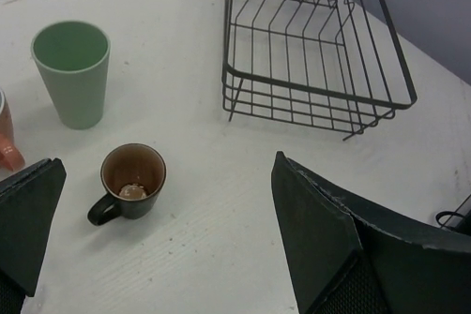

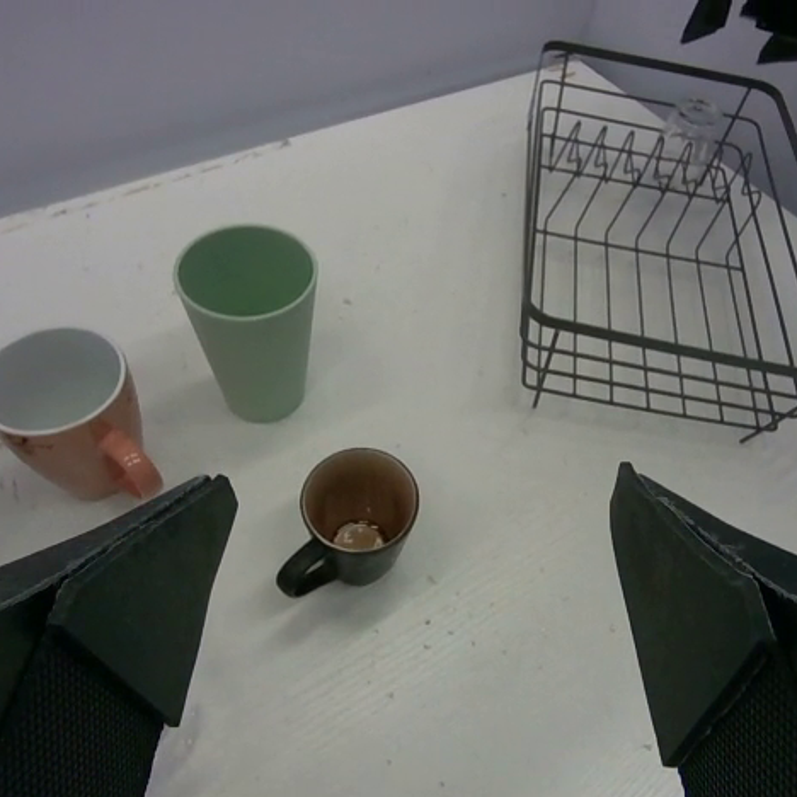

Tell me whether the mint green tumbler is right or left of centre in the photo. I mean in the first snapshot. left
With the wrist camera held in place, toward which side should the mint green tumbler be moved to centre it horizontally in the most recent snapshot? right
